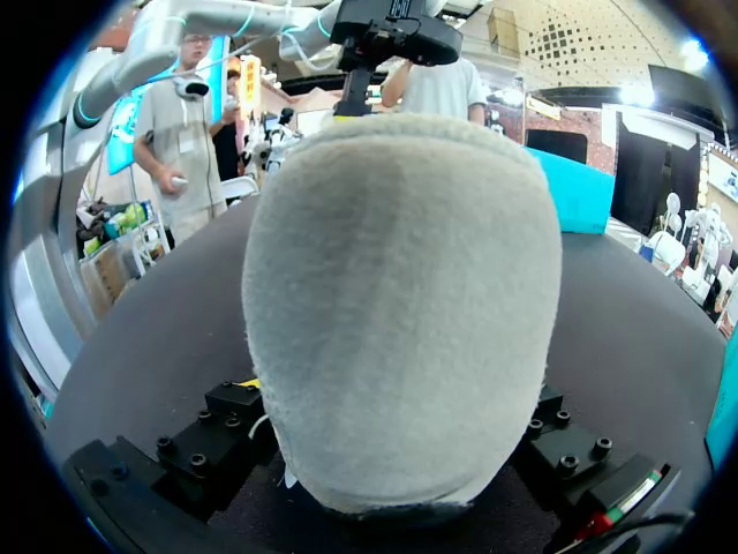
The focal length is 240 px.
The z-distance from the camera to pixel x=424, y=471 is 1.6 in.
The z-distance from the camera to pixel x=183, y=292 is 8.6 in.
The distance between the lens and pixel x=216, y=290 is 8.7 in.
